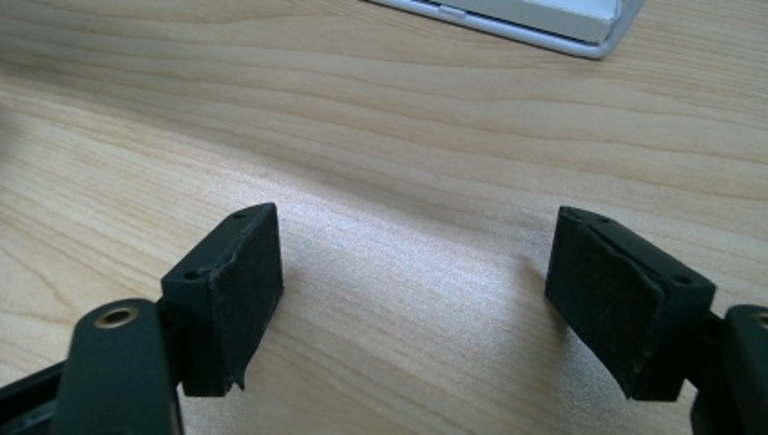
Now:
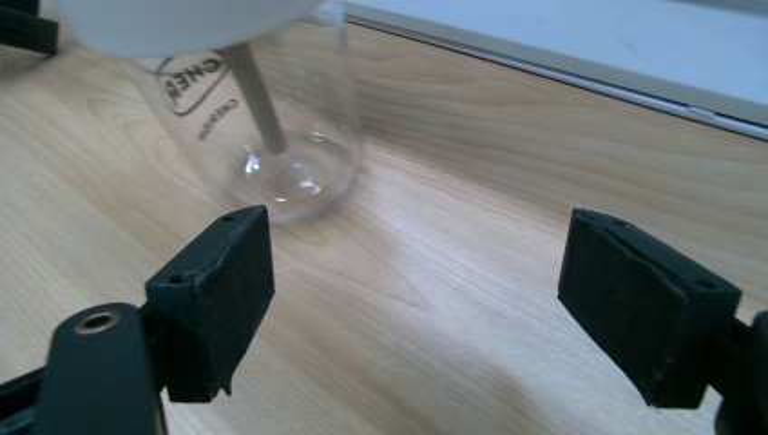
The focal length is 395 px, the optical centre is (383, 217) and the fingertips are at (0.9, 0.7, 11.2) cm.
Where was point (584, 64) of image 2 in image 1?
out of view
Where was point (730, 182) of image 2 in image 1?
[477, 93]
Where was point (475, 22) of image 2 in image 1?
out of view
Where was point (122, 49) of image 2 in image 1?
out of view
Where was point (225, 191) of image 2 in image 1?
out of view
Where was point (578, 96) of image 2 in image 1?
[326, 3]
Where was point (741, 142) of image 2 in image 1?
[494, 44]
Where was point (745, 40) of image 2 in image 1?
out of view
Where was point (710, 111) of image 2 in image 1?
[462, 9]
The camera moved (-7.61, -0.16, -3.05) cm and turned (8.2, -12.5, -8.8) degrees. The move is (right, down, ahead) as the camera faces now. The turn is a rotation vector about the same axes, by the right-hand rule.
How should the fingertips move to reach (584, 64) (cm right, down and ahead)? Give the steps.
Match in image 1: out of view, so can't triangulate
Estimated depth ≈ 19.6 cm
Right of the camera ≈ 10.1 cm
Down from the camera ≈ -7.7 cm
Offset = (right, down, depth) − fingertips = (10.1, -7.7, 19.6) − (0.9, 0.7, 11.2) = (9.2, -8.4, 8.4) cm
Between the fingers? no
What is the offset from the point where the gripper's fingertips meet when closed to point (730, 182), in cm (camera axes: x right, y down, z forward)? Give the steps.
Match in image 1: (477, 93)
Lens distortion: small
With the camera's turn undone = (477, 93) rotated by (-8.2, 12.5, 8.8) degrees = (585, 168)
Shift in x = 585 − 730 = -145 px
Pixels from centre = 585 − 383 = 202 px
Depth = (focal length × move right − pixels from centre × move ahead) ÷ shift = (395 × (-7.61) − 202 × (-3.05)) ÷ (-145) = (-3005.95 − (-616.1)) ÷ (-145) = -2389.85 ÷ (-145) = 16.5 cm
Right of the camera ≈ 14.7 cm
Down from the camera ≈ -1.5 cm
Offset = (right, down, depth) − fingertips = (14.7, -1.5, 16.5) − (0.9, 0.7, 11.2) = (13.8, -2.2, 5.3) cm
Between the fingers? no
